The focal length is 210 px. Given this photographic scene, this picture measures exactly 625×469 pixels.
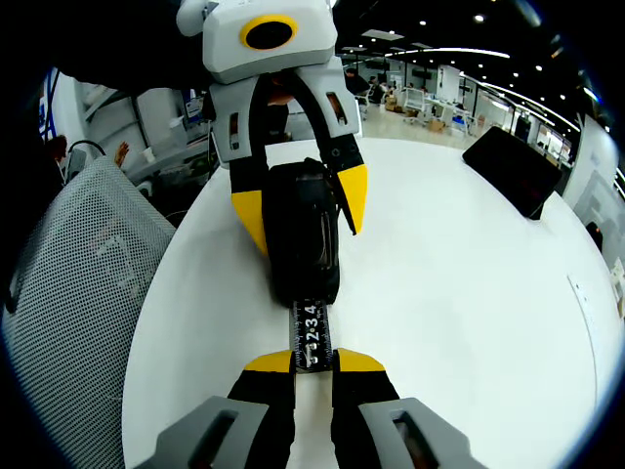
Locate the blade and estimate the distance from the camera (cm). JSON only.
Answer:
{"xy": [311, 337], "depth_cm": 12.2}

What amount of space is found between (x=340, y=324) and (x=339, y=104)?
0.154 m

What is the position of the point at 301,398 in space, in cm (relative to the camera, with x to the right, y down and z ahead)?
(-0.9, 9.8, 11.0)

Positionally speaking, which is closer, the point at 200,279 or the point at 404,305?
the point at 404,305

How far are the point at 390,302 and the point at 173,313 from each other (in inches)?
7.71

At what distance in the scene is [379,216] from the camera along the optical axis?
23.1 centimetres

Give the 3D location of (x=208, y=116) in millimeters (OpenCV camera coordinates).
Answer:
(-73, -91, 108)

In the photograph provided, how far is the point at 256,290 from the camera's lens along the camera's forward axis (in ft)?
0.570

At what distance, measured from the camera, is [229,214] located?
259mm

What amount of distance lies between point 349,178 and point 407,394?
0.150 meters

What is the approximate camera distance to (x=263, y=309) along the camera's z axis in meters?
0.161

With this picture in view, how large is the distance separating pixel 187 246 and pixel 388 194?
0.875 ft

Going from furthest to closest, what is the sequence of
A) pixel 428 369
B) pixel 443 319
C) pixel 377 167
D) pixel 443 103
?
pixel 443 103, pixel 377 167, pixel 443 319, pixel 428 369

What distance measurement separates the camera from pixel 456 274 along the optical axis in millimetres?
163

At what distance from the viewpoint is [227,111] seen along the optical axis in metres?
0.106

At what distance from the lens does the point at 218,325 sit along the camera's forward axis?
0.150 metres

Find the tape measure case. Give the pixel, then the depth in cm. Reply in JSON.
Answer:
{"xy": [304, 235], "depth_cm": 11.9}

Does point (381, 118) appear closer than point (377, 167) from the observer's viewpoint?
No

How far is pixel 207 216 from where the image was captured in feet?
0.856
